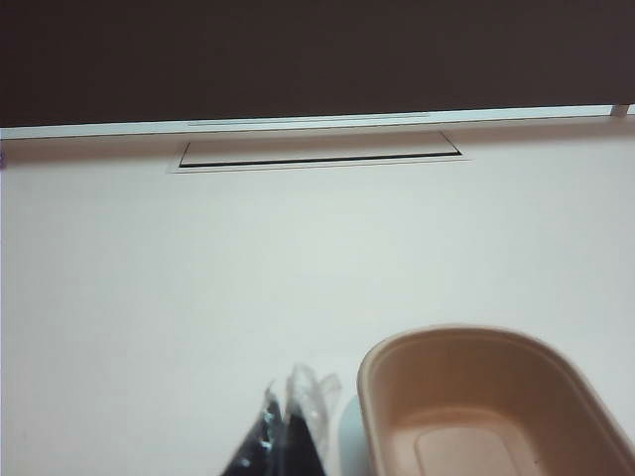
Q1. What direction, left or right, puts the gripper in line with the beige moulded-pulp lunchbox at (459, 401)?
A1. Right, no doubt.

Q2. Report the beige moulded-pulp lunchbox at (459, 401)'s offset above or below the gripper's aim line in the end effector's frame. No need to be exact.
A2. You'd move 0.13 meters down.

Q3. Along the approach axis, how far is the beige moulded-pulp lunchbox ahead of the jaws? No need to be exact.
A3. Close to 0.12 meters.

